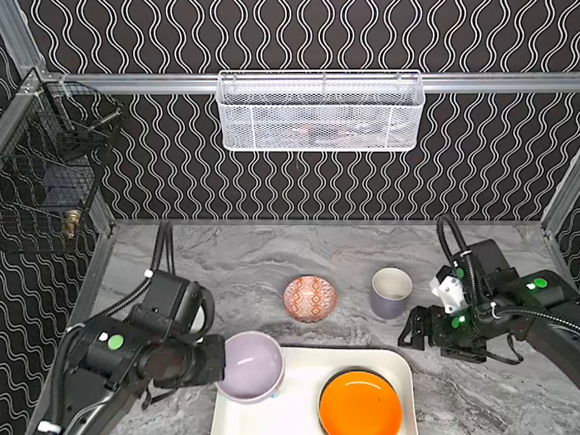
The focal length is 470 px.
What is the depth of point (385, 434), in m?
0.851
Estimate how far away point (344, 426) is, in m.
0.859
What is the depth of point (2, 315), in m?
0.854
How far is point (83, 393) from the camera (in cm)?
44.6
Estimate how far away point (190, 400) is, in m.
0.925
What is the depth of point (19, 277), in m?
0.903
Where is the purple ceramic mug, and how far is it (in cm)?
(391, 287), 105.0 cm
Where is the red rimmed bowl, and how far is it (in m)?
(313, 300), 1.056 m
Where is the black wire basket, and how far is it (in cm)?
(42, 183), 92.5 cm
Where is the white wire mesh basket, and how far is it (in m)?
(319, 111), 0.617 m
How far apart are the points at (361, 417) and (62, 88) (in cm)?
86.9
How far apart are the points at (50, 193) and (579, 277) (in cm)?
121.5
